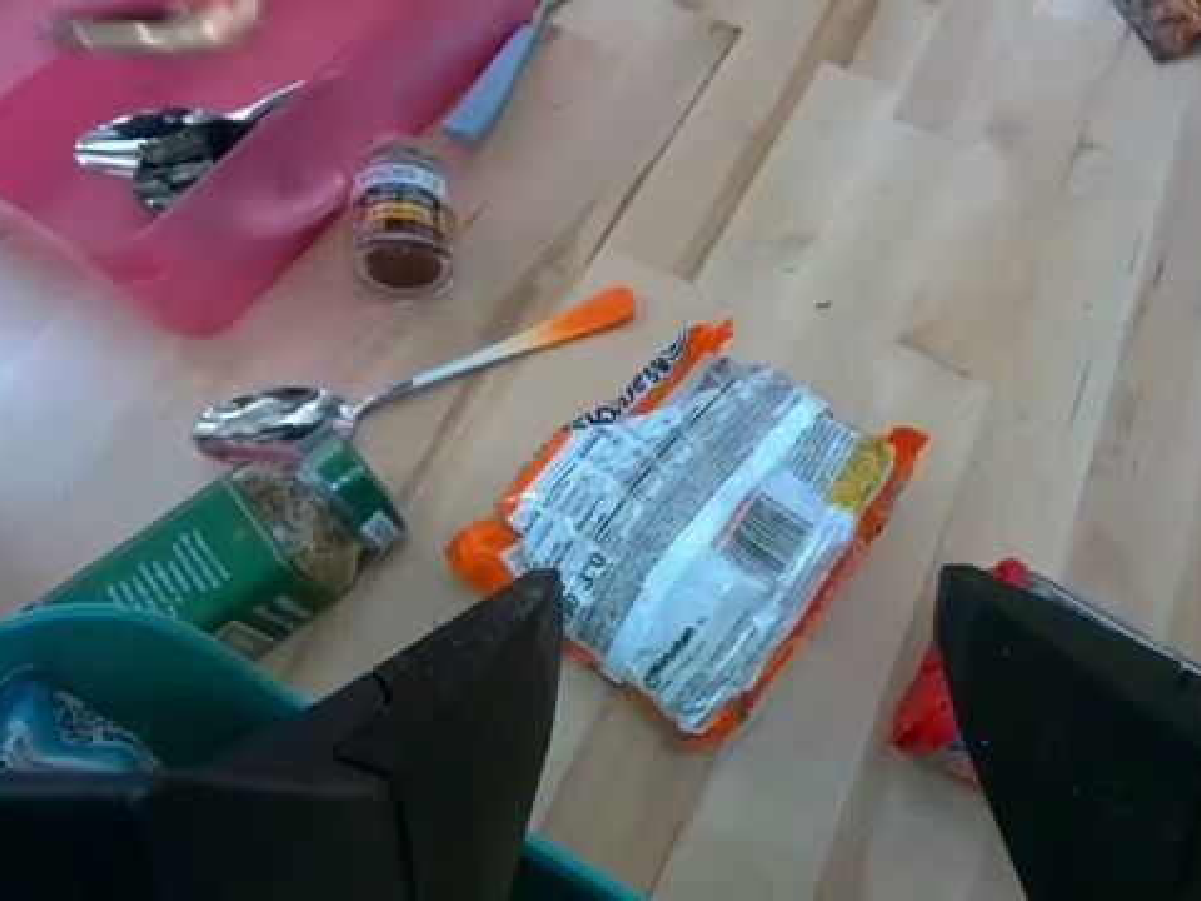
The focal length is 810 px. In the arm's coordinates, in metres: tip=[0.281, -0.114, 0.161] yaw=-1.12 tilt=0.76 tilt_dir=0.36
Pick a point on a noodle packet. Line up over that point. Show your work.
Noodle packet: pixel (686, 511)
Where the gripper would land: (674, 717)
Offset right in the image ≈ 0.004 m
Offset up in the image ≈ 0.063 m
Image right, in the arm's axes = (cos(yaw), sin(yaw)) = (cos(-1.12), sin(-1.12)) = (0.436, -0.900)
Image up, in the arm's axes = (-sin(yaw), cos(yaw)) = (0.900, 0.436)
Move = offset right × image right + offset up × image up = 0.004 × (0.436, -0.900) + 0.063 × (0.900, 0.436) = (0.058, 0.024) m
New position = tip + move = (0.281, -0.114) + (0.058, 0.024) = (0.339, -0.090) m
Distance to move = √(0.058² + 0.024²) = 0.063 m
Lined up already (within 0.02 m)? 0.063 ≥ 0.02, so no
